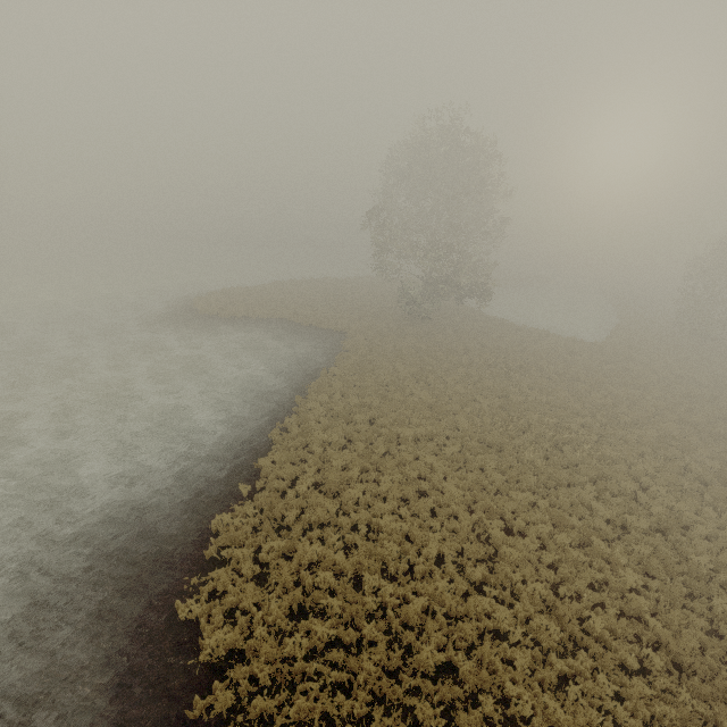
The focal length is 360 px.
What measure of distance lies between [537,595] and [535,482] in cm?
550

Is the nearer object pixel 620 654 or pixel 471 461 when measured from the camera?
pixel 620 654

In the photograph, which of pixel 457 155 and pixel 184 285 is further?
pixel 184 285

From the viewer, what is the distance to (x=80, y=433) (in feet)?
54.5

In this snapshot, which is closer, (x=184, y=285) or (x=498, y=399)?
(x=498, y=399)

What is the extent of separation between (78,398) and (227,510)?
41.0 ft

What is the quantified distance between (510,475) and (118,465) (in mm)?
16425

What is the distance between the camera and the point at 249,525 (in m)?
12.3

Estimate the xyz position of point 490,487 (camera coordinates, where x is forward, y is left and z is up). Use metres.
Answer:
(15.04, -5.24, -5.15)

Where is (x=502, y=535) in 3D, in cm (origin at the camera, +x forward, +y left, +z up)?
(1264, -484, -598)

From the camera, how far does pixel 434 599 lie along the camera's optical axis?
10578 millimetres

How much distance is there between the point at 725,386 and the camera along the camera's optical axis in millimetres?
27109

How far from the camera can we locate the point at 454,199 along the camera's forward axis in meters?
31.5

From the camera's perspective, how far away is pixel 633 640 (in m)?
10.1

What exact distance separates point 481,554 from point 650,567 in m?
5.69

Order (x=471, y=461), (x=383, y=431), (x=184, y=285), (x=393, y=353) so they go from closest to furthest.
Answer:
1. (x=471, y=461)
2. (x=383, y=431)
3. (x=393, y=353)
4. (x=184, y=285)

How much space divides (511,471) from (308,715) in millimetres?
11196

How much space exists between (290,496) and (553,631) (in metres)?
9.04

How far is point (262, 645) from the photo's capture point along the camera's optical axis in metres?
8.60

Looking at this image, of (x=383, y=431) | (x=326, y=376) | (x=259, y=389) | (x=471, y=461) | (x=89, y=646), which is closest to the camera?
(x=89, y=646)

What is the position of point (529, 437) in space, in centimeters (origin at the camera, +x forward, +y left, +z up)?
(1842, -843, -377)
